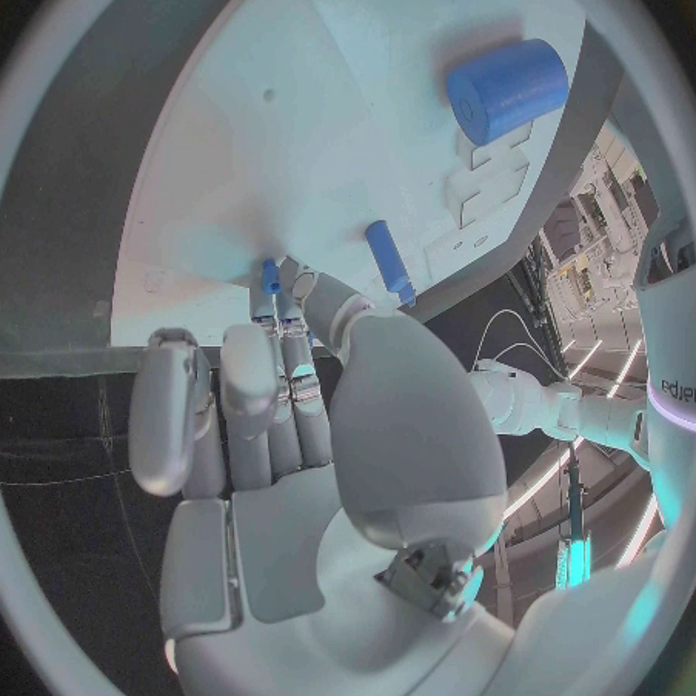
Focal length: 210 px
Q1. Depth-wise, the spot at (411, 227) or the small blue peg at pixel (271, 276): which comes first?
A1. The small blue peg at pixel (271, 276)

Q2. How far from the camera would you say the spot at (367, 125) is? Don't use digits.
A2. Seventy-eight millimetres

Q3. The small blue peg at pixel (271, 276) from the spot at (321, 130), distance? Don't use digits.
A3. Seventy-five millimetres

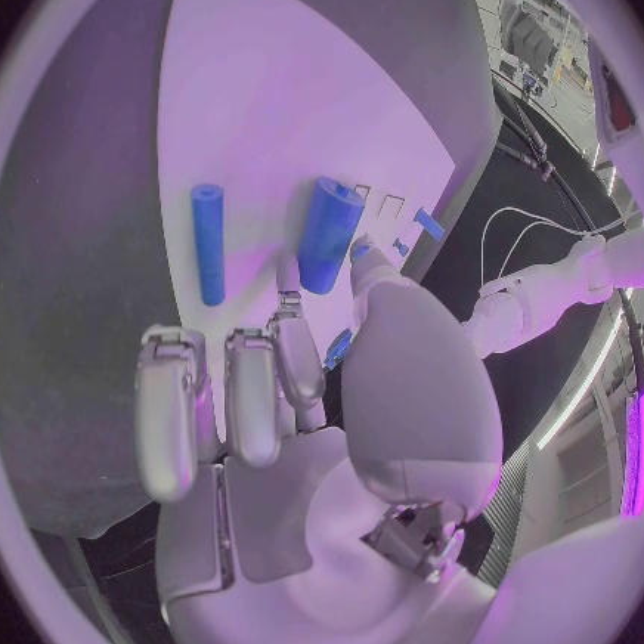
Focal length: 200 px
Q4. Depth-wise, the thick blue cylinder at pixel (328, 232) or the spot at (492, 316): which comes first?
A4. The thick blue cylinder at pixel (328, 232)

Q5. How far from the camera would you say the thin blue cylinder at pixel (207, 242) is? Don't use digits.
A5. Seventy-six millimetres

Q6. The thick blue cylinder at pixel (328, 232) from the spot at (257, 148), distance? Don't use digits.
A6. Fifty-four millimetres

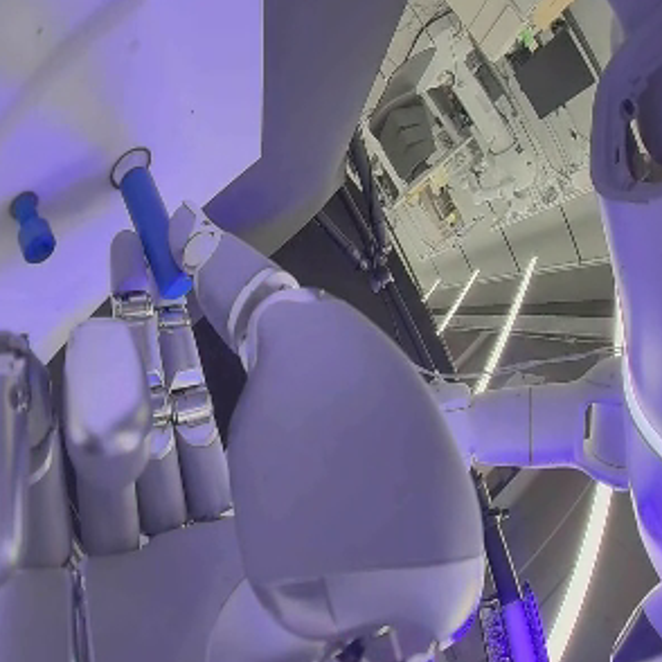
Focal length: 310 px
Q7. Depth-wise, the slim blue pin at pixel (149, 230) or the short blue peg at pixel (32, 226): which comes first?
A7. The short blue peg

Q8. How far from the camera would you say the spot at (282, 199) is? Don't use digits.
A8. Three hundred sixty-nine millimetres

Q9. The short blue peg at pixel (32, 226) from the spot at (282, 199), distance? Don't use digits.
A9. Three hundred twenty millimetres

